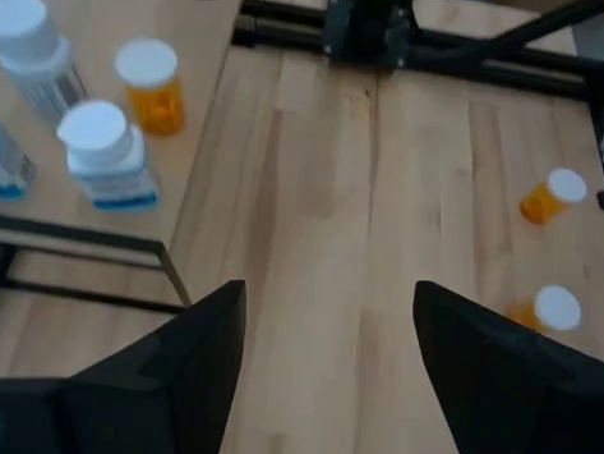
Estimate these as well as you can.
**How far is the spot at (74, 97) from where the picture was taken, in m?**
0.33 meters, roughly.

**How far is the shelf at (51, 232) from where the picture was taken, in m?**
0.27 meters, roughly.

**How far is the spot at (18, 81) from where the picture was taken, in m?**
0.30 meters, roughly.

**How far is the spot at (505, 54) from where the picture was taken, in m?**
0.64 meters, roughly.

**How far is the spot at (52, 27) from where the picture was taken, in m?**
0.29 meters, roughly.

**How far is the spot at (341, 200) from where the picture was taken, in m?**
0.52 meters, roughly.

